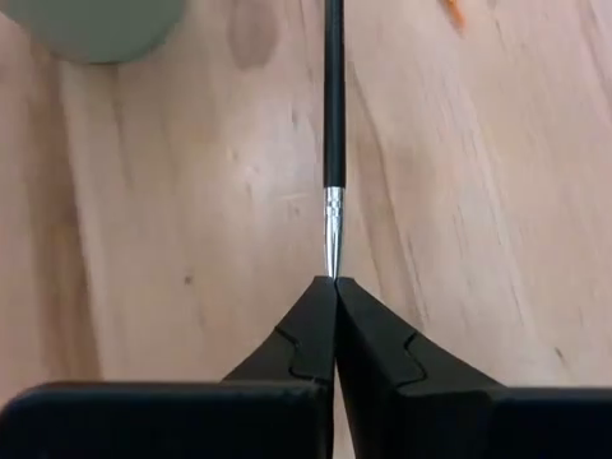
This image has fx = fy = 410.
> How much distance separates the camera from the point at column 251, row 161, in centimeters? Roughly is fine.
about 13 centimeters
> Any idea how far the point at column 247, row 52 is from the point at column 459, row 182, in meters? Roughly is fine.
about 0.08 meters
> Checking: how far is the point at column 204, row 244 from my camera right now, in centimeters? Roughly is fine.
about 13 centimeters
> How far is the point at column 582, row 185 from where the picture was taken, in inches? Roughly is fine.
about 5 inches
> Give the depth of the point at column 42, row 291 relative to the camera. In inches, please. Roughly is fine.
about 5 inches
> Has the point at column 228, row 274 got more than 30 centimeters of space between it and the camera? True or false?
false
